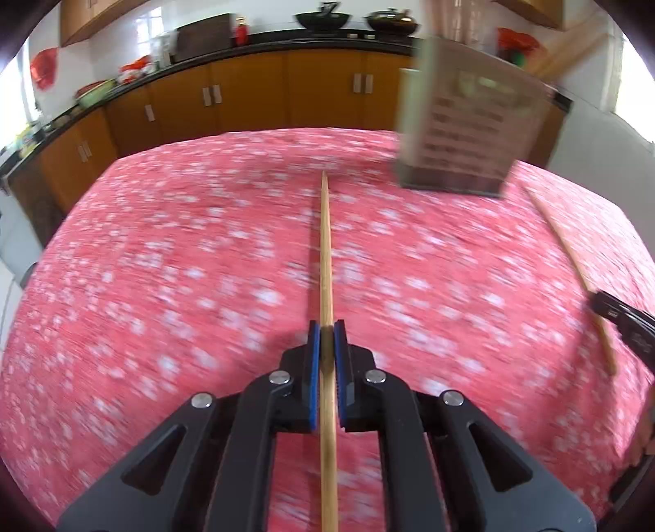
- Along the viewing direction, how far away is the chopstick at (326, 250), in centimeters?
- 16.1 centimeters.
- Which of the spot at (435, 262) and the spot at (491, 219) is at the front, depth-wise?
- The spot at (435, 262).
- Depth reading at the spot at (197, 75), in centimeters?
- 86.7 centimeters.
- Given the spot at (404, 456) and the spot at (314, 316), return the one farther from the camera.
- The spot at (314, 316).
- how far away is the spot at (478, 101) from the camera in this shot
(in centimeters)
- 14.3 centimeters.
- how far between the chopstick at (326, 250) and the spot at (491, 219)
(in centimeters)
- 16.6 centimeters.
